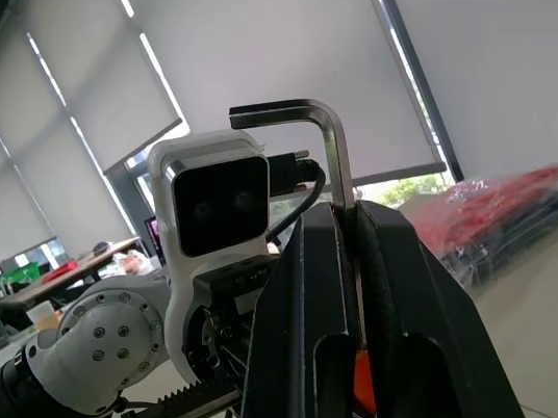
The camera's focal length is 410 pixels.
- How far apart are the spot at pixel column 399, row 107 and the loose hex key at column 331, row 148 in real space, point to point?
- about 42.0 in
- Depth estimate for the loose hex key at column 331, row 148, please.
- about 3.8 in
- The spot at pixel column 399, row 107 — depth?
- about 42.6 in
